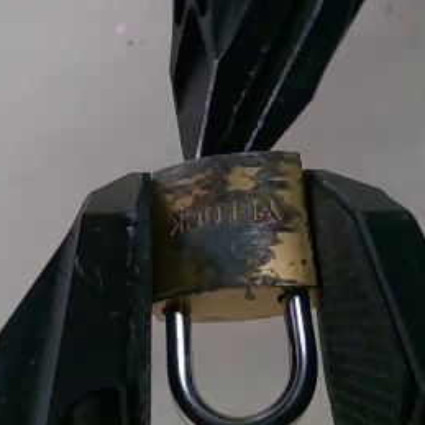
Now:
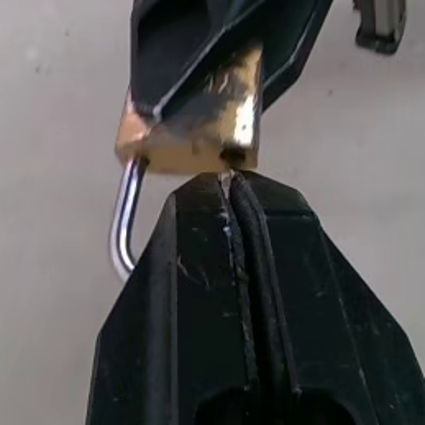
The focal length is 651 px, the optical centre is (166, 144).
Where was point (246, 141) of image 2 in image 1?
moved
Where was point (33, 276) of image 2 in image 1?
hidden
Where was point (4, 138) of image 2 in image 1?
[113, 118]
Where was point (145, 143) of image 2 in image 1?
moved
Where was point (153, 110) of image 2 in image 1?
moved
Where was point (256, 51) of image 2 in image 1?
moved
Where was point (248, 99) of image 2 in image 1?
moved
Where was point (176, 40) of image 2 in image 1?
moved
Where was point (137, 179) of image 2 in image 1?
moved
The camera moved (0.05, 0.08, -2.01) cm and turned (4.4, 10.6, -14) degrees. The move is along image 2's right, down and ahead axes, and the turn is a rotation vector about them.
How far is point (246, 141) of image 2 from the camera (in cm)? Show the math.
In image 1: it moved, so can't triangulate
Estimated depth ≈ 10.1 cm
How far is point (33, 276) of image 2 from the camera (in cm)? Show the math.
In image 1: hidden, so can't triangulate
Estimated depth ≈ 22.7 cm
